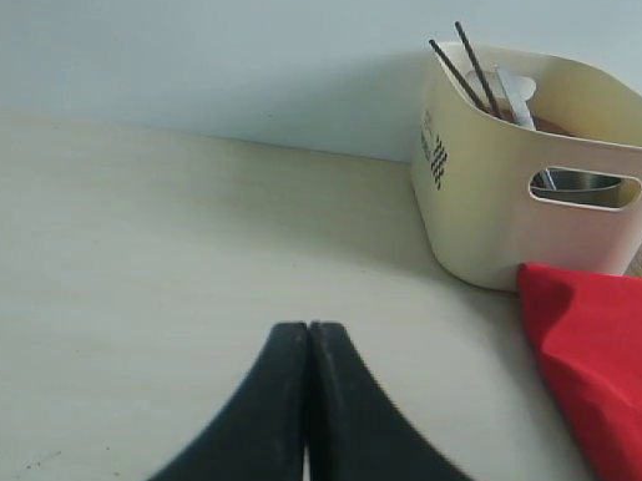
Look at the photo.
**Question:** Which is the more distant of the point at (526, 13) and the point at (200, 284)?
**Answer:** the point at (526, 13)

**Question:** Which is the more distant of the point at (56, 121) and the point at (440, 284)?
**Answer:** the point at (56, 121)

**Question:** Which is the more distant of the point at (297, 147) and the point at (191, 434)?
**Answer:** the point at (297, 147)

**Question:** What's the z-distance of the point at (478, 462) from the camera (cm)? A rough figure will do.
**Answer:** 36cm

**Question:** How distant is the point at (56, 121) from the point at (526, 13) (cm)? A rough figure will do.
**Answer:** 51cm

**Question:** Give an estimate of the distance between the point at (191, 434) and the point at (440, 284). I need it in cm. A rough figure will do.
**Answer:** 24cm

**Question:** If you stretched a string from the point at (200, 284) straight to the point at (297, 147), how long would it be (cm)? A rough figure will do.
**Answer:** 28cm

